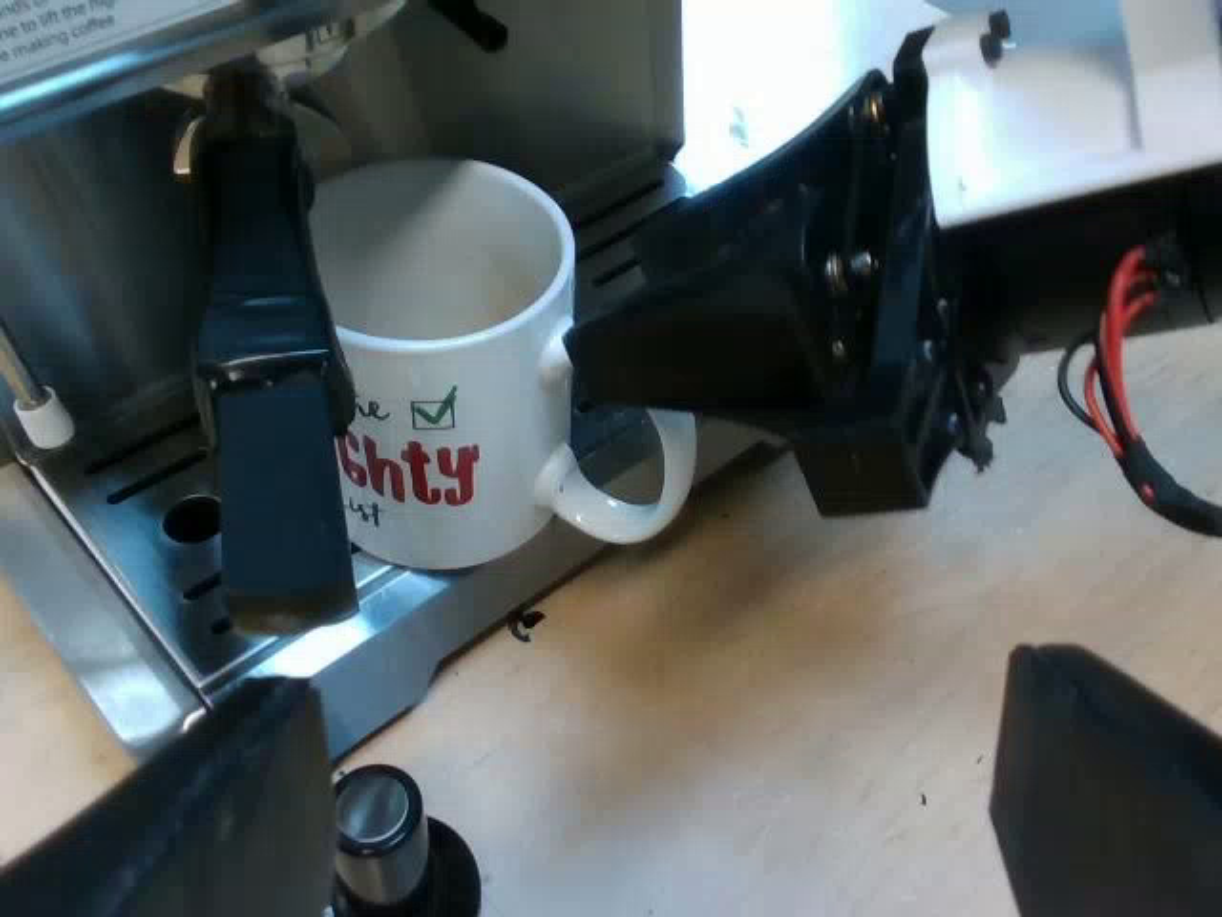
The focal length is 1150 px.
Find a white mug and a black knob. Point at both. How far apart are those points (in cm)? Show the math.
White mug: pixel (451, 363), depth: about 28.5 cm
Black knob: pixel (384, 831), depth: about 28.6 cm
Difference across the image: about 11.6 cm
Depth difference = 28.6 - 28.5 = 0.1 cm
Distance = sqrt(difference across the image^2 + depth difference^2) = sqrt(11.6^2 + 0.1^2) = 11.6 cm
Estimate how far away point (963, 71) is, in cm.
21.6
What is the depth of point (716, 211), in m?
0.270
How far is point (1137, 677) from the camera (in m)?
0.413
